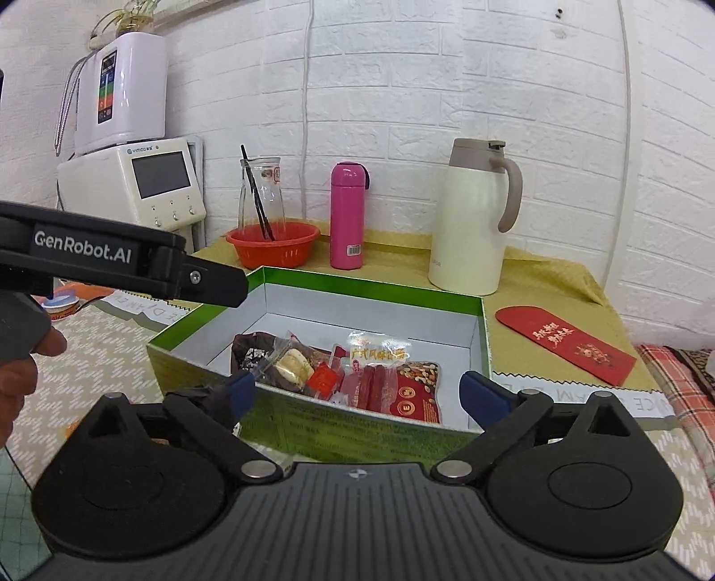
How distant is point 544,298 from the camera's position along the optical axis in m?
0.544

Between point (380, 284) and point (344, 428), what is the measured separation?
8.51 inches

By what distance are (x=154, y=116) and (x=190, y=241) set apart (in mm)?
359

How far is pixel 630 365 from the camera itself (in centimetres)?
34.0

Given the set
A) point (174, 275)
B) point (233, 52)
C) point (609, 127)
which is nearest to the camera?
point (174, 275)

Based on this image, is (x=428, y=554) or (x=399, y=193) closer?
(x=428, y=554)

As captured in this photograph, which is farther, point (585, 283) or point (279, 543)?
point (585, 283)

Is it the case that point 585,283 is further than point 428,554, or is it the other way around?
point 585,283

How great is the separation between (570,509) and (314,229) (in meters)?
0.685

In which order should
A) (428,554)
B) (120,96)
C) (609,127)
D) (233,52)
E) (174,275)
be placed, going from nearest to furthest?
(428,554) → (174,275) → (609,127) → (120,96) → (233,52)

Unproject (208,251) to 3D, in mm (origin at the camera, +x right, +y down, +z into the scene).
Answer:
(-351, -91, 717)

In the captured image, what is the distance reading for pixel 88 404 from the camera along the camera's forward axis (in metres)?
0.251

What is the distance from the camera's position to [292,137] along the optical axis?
0.676 m

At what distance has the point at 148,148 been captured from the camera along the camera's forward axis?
608 mm

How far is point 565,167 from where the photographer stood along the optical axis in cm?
52.7

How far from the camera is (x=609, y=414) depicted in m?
0.070

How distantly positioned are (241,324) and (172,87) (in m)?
0.790

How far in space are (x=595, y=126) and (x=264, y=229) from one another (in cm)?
69.9

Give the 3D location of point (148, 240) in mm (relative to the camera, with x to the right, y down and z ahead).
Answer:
(-71, -17, 96)

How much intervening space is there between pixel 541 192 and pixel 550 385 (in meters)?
0.411

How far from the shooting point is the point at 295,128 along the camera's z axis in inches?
26.21

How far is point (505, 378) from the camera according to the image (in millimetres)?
337

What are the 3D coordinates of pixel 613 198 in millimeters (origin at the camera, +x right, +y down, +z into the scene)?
(514, -187, 510)
